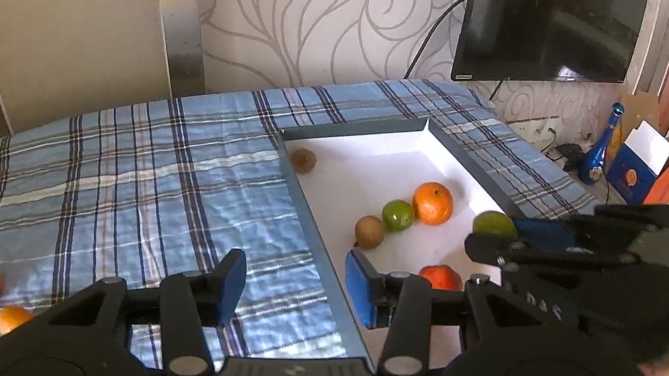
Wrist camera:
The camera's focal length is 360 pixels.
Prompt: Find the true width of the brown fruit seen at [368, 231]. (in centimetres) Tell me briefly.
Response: About 2.4 cm, judging by the image.

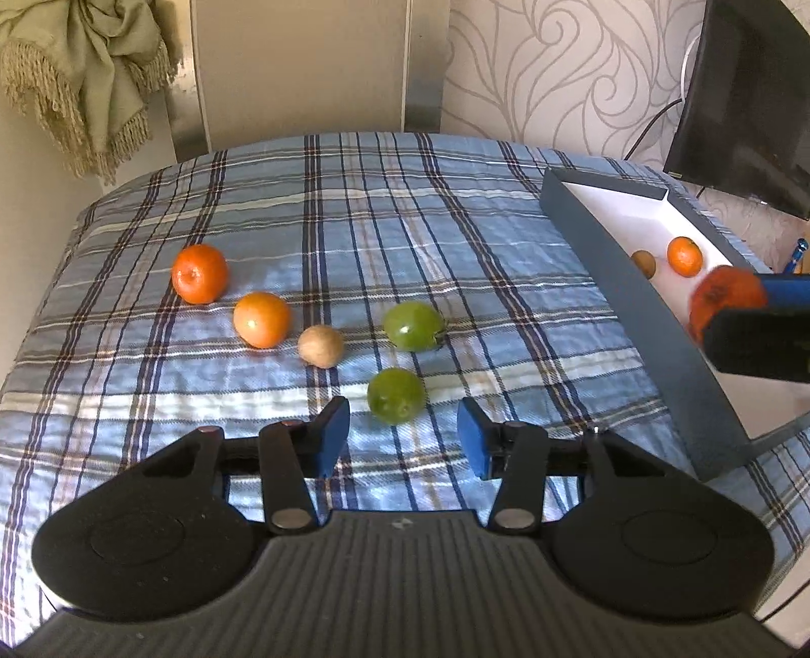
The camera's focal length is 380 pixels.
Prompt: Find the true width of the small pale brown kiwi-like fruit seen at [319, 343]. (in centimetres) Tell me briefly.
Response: About 2.4 cm, judging by the image.

